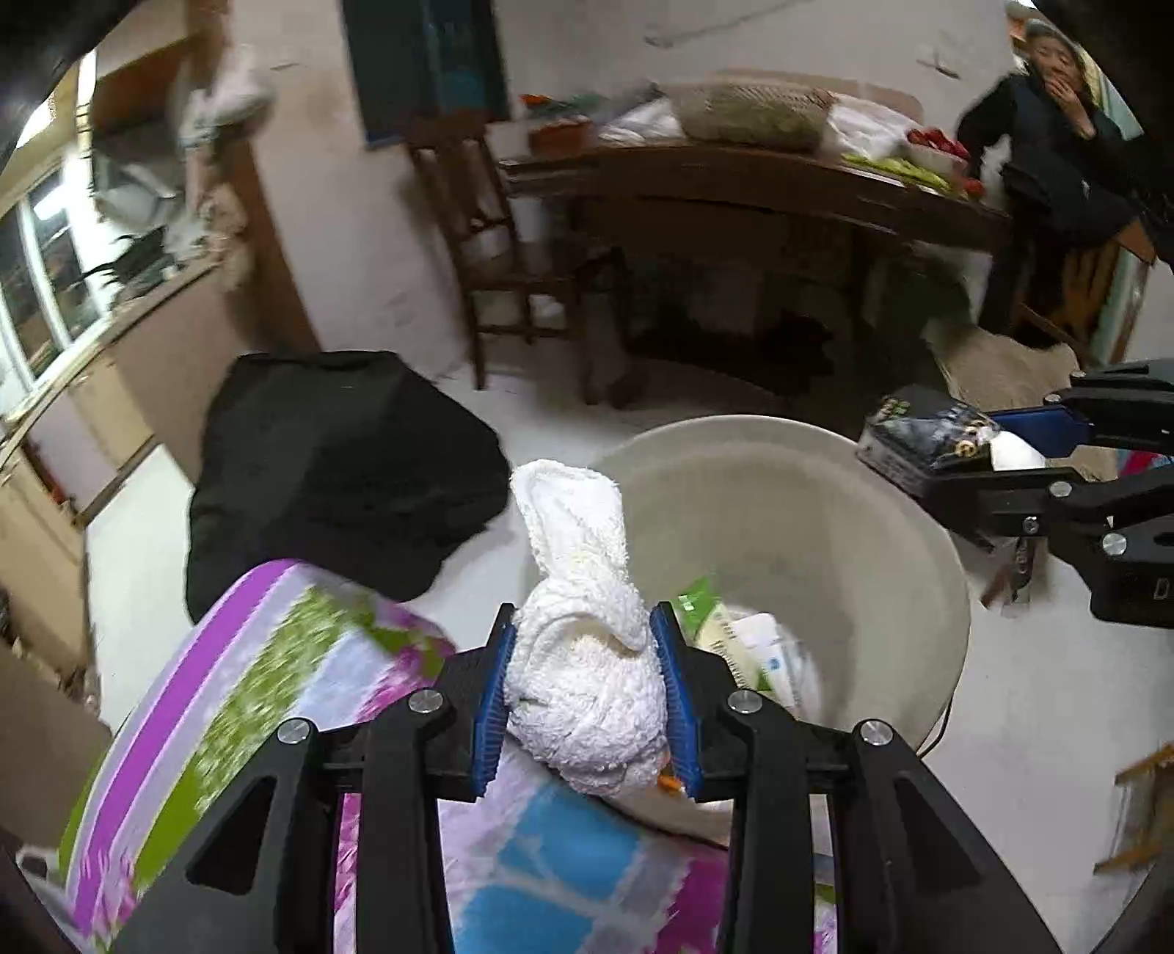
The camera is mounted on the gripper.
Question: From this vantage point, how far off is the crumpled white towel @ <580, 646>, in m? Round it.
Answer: 0.09 m

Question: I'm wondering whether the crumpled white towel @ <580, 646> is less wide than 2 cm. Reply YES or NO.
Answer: NO

